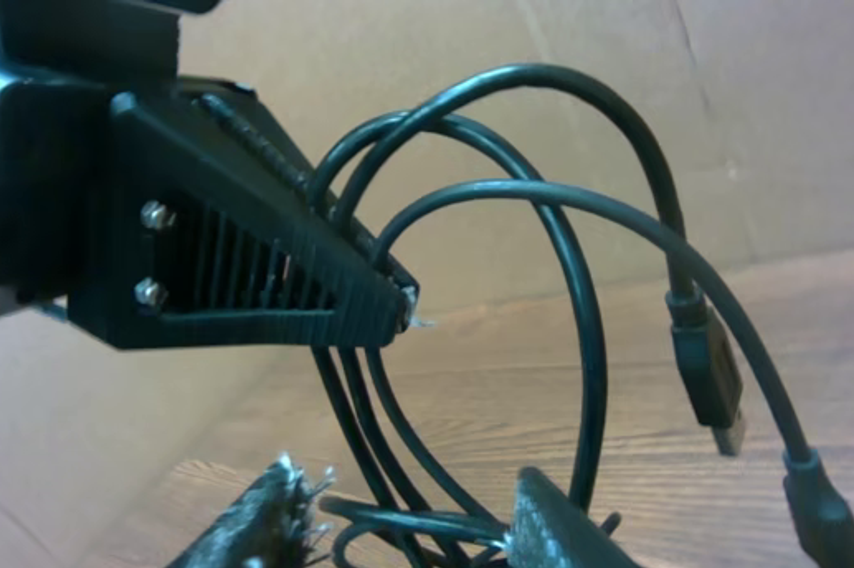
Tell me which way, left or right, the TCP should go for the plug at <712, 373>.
right
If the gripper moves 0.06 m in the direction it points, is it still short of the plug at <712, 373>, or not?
nope
